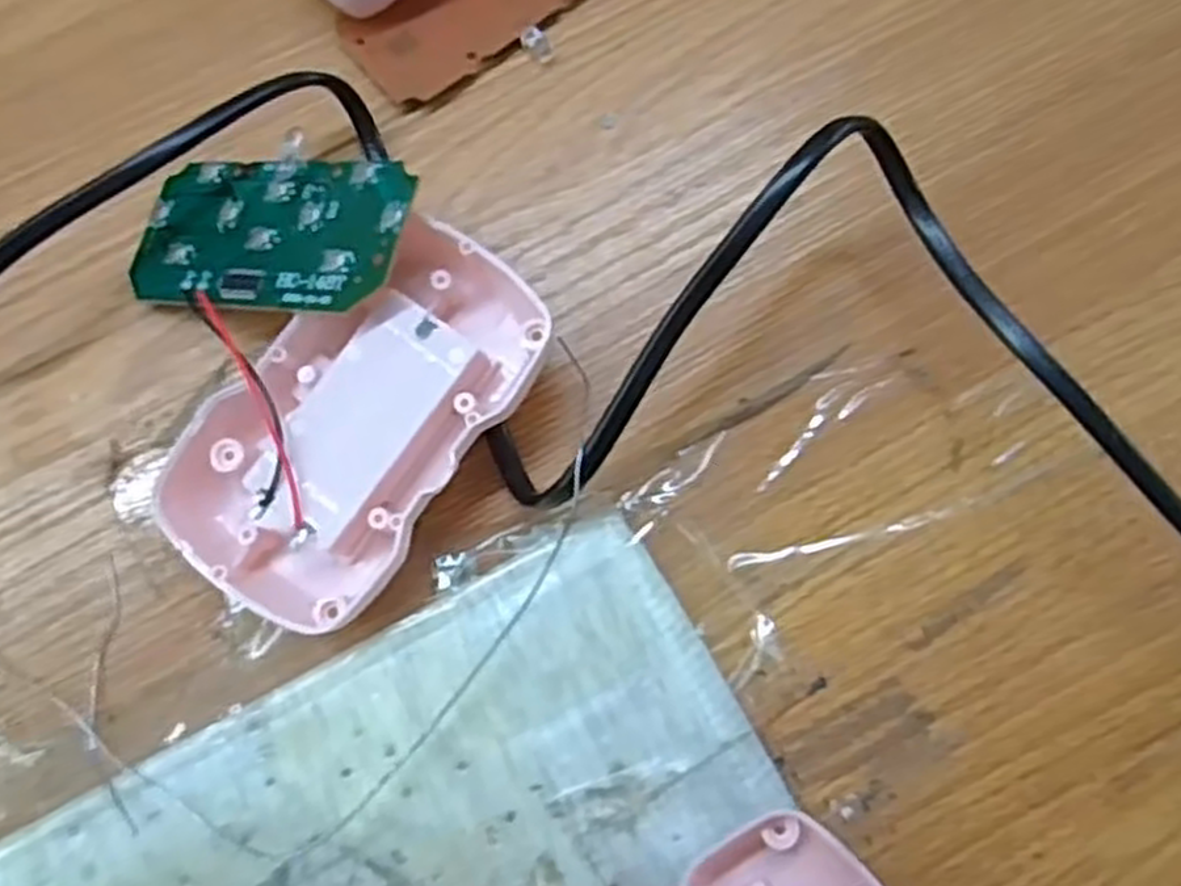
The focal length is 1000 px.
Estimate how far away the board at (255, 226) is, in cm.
23.1
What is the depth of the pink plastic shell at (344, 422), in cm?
22.3
